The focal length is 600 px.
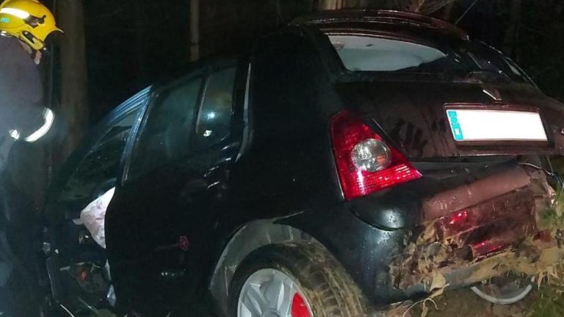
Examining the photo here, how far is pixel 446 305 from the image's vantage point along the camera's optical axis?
3.24 meters

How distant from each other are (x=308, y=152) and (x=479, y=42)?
1259 millimetres

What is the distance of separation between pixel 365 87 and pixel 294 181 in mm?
454

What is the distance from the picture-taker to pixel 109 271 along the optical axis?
3.49m

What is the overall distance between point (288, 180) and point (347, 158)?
0.91 feet

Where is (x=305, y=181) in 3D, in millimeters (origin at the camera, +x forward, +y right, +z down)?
(2317, 92, 89)

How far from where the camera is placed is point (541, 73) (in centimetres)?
1127

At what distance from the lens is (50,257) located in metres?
3.77

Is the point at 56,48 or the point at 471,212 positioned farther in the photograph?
the point at 56,48

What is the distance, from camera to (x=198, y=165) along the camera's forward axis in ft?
9.23

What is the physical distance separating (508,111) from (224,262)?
4.59ft

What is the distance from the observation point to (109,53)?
558 inches

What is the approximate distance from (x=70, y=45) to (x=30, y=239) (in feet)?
14.1

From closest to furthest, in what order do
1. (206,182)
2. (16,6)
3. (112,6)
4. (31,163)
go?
(206,182)
(16,6)
(31,163)
(112,6)

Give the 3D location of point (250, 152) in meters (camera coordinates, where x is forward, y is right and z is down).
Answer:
(2.55, -0.14, -0.02)

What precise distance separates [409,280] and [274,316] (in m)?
0.59

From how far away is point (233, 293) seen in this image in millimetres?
2596

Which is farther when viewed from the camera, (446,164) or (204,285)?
(204,285)

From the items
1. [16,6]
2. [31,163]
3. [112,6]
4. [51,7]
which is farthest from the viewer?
[112,6]

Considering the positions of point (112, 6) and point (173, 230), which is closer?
point (173, 230)

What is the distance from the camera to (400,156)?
2.23m

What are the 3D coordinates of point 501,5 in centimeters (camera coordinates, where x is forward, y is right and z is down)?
(1200, 436, -304)

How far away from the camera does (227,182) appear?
2.64 meters
